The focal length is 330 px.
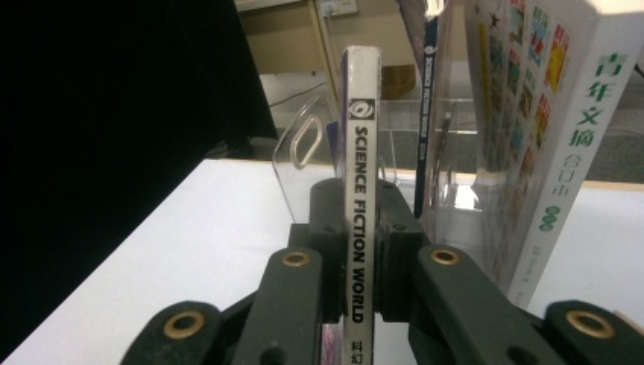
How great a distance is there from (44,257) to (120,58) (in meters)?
0.774

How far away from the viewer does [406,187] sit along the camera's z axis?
1.480 feet

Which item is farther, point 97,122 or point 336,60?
point 336,60

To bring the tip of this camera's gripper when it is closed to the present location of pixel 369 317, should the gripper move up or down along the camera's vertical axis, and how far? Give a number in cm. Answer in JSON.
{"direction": "down", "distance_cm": 2.8}

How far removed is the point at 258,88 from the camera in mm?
1550

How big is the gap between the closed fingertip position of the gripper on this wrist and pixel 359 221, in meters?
0.030

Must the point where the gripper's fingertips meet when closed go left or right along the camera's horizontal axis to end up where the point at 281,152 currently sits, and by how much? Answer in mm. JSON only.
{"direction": "left", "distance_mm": 51}

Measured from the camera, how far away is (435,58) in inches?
6.36

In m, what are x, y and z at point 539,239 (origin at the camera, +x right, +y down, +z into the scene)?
(0.132, 0.034, 0.199)

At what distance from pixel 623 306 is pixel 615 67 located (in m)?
0.258

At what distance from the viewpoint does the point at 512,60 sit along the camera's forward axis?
9.01 inches

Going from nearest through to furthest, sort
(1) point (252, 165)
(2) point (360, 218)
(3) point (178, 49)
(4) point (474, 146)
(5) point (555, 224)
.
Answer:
(2) point (360, 218), (5) point (555, 224), (4) point (474, 146), (1) point (252, 165), (3) point (178, 49)

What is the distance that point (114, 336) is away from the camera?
1.256 ft

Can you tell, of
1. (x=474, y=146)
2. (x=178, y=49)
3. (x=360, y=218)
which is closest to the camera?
(x=360, y=218)

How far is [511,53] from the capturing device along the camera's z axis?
0.757ft

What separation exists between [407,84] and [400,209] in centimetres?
206.9

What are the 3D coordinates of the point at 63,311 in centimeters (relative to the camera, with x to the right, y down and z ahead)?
(-34.2, 16.9, 43.3)

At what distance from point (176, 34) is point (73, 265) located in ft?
3.274

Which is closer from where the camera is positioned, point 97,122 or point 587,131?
point 587,131

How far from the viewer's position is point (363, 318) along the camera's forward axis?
0.085m

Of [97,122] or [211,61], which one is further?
[211,61]

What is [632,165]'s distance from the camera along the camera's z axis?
1.204 m

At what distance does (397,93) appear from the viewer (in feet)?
6.456

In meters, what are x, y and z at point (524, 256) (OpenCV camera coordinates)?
(0.131, 0.047, 0.213)

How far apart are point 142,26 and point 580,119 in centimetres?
156.4

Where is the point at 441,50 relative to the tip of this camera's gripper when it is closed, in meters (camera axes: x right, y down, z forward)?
(0.054, -0.076, 0.060)

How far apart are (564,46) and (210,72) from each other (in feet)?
5.079
